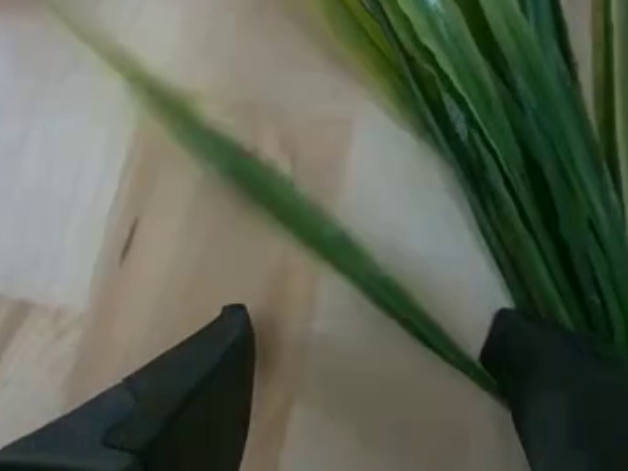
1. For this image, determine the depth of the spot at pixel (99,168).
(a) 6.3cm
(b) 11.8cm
b
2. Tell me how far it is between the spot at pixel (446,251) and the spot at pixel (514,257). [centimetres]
1.2cm
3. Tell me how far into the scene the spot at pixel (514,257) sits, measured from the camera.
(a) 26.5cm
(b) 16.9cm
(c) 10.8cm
c
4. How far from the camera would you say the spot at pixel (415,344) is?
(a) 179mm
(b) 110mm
b
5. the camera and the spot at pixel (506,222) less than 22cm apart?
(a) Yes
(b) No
a
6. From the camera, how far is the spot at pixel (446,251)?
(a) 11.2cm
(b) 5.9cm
a
